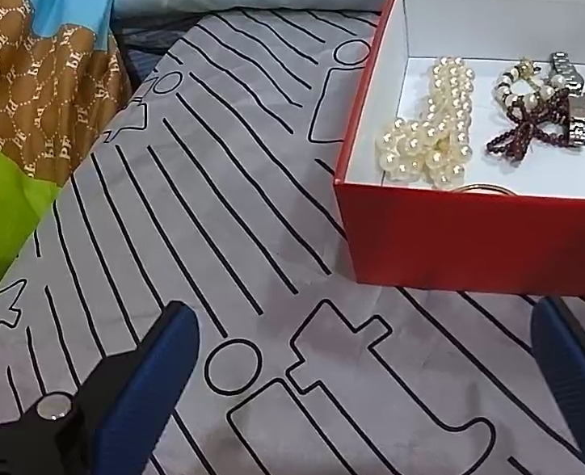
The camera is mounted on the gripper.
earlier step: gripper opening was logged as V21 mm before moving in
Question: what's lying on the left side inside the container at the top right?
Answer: it's a bunched-up string of cream pearl-like beads.

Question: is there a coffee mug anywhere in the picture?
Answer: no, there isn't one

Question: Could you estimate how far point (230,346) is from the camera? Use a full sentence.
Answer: The distance from the camera to point (230,346) comes out to 8.4 in.

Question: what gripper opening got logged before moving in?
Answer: V21 mm

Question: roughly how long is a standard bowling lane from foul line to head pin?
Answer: about 18 metres, or 60 feet

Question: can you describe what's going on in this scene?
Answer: a red box with a white inside sits on a grey cloth printed with black lines and shapes, holding pearly beads and other jewellery. dark blue gripper fingers show at the lower edges, and some colourful fabric is bunched up in the top left corner.

